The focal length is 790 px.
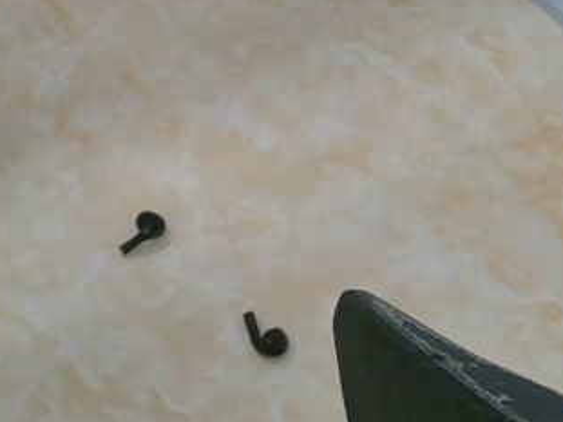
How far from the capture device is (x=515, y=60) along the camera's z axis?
1.933 ft

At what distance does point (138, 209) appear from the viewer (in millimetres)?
470

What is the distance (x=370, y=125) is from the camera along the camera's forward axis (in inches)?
21.08

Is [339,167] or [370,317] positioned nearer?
[370,317]

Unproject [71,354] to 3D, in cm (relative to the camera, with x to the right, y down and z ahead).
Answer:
(-11.3, 7.7, 41.0)

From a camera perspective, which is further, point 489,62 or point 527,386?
point 489,62

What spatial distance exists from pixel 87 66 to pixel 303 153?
16.1 centimetres

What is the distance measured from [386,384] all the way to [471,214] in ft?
1.295

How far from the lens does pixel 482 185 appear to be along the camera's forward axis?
1.703 ft

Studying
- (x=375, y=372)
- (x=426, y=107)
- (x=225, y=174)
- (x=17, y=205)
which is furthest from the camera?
(x=426, y=107)

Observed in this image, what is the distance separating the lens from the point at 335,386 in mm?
426

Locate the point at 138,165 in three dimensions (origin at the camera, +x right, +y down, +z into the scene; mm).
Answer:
(-91, -29, 488)

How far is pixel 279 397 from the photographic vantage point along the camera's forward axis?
1.369ft

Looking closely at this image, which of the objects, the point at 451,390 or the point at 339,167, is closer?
the point at 451,390

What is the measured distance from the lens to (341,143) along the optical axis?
52.2 centimetres

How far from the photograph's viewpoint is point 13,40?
534mm

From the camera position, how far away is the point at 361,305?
13.9 cm

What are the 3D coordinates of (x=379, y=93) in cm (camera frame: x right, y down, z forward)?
(6.4, -8.0, 55.3)

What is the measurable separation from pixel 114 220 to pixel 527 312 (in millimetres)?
241

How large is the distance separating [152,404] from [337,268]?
13.5cm

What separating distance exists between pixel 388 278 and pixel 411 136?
11.1cm

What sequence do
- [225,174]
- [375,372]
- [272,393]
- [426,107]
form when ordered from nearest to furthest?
[375,372], [272,393], [225,174], [426,107]

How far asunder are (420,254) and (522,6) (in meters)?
0.249
